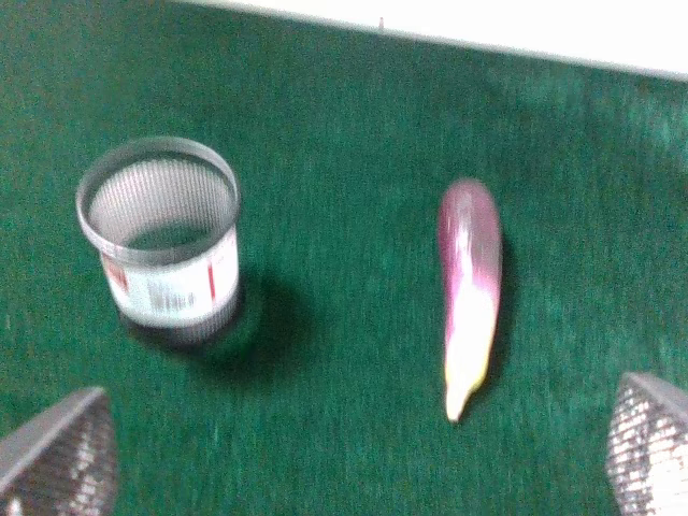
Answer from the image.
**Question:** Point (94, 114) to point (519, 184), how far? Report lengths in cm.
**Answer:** 35.5 cm

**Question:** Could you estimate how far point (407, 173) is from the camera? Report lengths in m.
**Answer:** 0.536 m

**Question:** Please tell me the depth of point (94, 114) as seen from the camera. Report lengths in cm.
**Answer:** 54.3 cm

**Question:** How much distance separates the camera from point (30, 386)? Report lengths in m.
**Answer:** 0.395 m

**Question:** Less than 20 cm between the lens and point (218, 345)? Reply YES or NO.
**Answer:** NO

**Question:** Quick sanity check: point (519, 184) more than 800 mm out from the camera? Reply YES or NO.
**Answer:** NO

